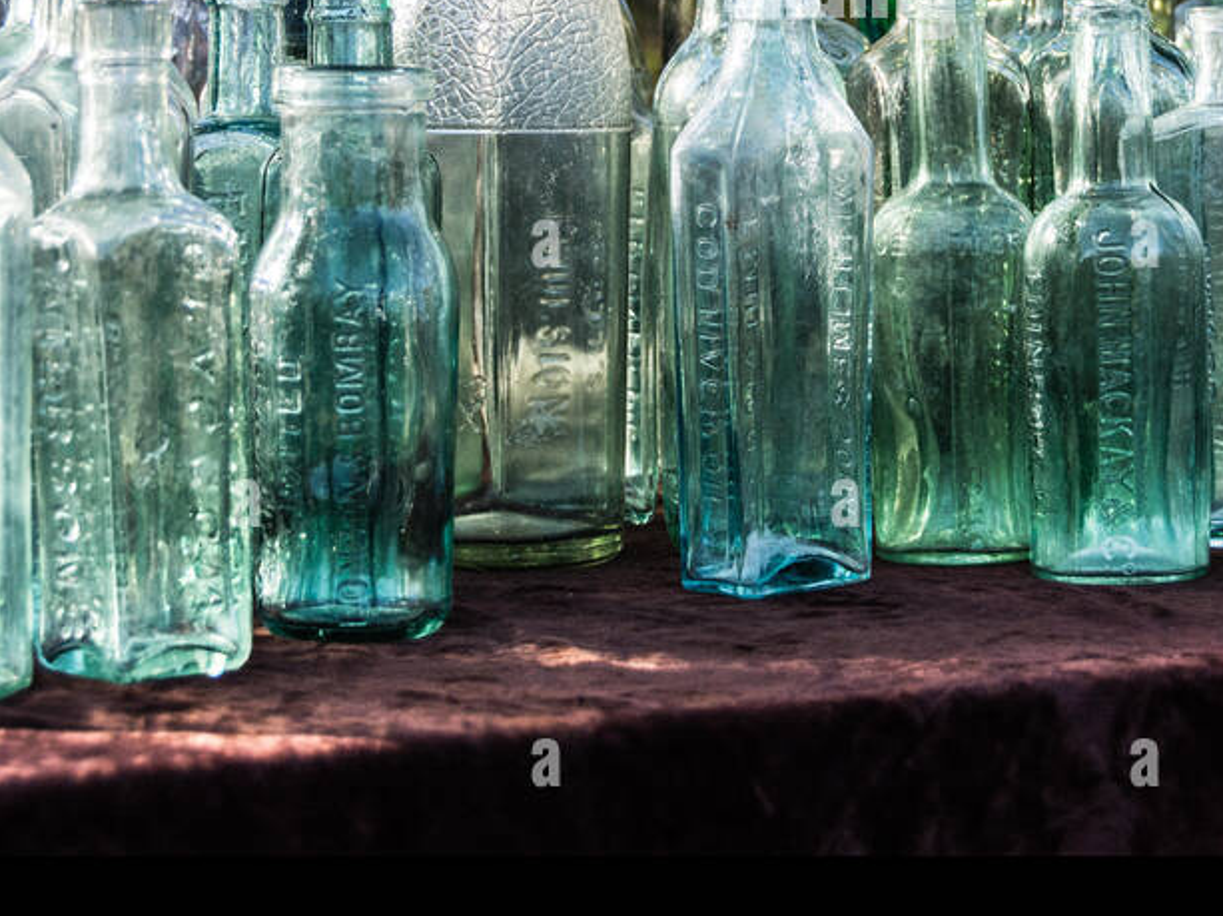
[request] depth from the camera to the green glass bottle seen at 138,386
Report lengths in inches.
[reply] Approx. 35.3 in.
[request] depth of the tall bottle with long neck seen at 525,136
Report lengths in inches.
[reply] Approx. 40.2 in.
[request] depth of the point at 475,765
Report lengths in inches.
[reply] Approx. 32.9 in.
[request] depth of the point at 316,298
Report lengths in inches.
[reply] Approx. 36.4 in.
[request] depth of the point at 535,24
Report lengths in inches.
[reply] Approx. 40.8 in.
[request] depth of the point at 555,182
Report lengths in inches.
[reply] Approx. 40.1 in.
